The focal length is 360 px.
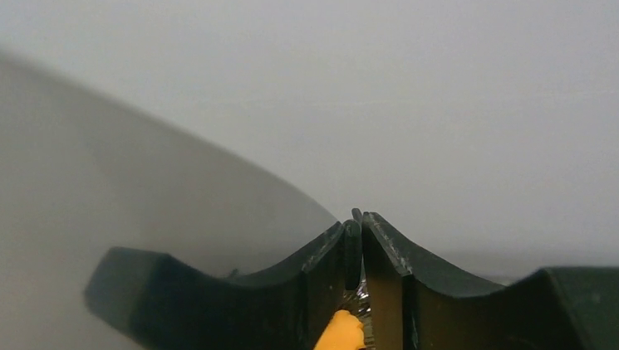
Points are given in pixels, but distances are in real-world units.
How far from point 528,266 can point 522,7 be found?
0.360 m

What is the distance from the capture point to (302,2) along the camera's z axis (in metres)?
0.337

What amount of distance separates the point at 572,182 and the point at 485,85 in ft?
0.511

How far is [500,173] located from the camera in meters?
0.401

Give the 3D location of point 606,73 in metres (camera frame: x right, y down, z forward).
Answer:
(0.254, -0.087, 0.299)

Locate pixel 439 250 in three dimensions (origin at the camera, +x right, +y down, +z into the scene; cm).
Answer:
(18.8, 10.9, 51.9)

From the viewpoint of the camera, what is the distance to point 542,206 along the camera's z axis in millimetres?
414

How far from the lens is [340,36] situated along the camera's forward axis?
13.68 inches

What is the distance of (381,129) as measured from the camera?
1.340 ft

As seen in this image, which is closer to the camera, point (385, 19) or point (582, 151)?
point (385, 19)

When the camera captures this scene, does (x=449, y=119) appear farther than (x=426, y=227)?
No

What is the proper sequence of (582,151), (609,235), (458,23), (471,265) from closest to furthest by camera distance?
1. (458,23)
2. (582,151)
3. (609,235)
4. (471,265)

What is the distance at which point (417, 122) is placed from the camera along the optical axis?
388 mm

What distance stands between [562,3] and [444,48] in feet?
0.301

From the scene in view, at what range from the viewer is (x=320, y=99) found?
40.3cm

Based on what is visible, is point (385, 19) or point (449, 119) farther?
point (449, 119)

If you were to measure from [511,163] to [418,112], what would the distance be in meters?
0.119

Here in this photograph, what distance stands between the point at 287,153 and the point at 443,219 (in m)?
0.226

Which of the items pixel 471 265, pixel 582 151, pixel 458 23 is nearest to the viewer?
pixel 458 23

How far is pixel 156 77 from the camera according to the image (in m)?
0.452

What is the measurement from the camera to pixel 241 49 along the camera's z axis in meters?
0.389

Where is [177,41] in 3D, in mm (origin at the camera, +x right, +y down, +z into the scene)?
(-149, -150, 407)

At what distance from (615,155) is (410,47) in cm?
23.2
